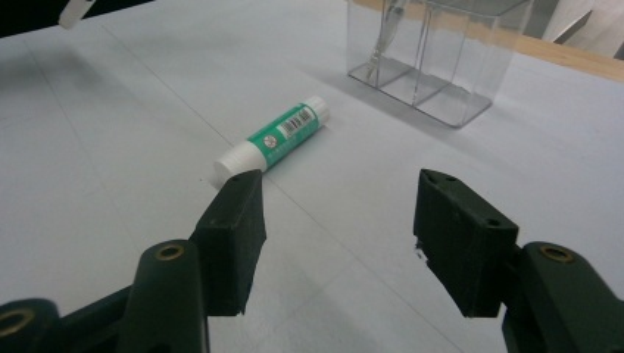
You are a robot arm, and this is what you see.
The glue stick @ (258, 152) has a width of 2 centimetres.
